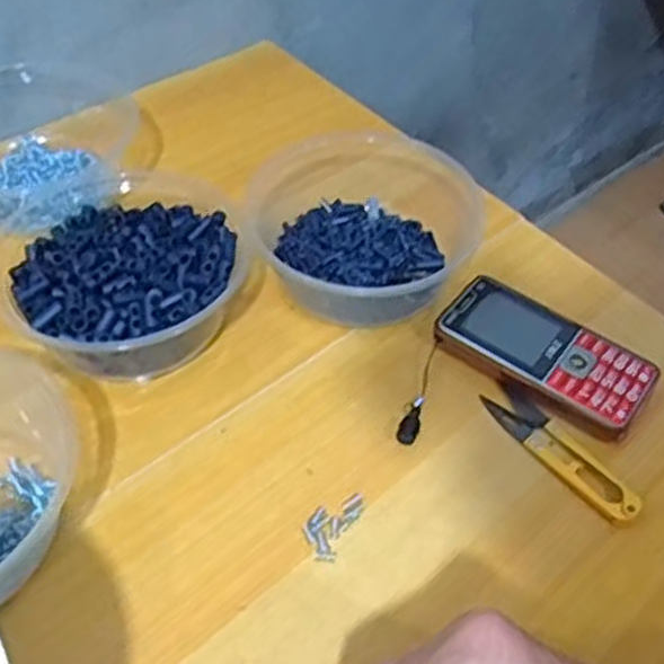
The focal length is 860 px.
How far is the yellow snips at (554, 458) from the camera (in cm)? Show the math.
Opposite edges: (498, 385), (638, 515)
Physical size across the line of sight ≈ 10.4 cm
Apparent size = √((638 - 498)² + (515 - 385)²) = 191 px
Distance from the camera = focal length · physical size / apparent size = 860 · 10.4 / 191 = 46.8 cm
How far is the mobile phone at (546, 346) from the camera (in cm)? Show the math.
Opposite edges: (451, 300), (641, 408)
Physical size across the line of sight ≈ 13.0 cm
Apparent size = √((641 - 451)² + (408 - 300)²) = 219 px
Distance from the camera = focal length · physical size / apparent size = 860 · 13.0 / 219 = 51.1 cm
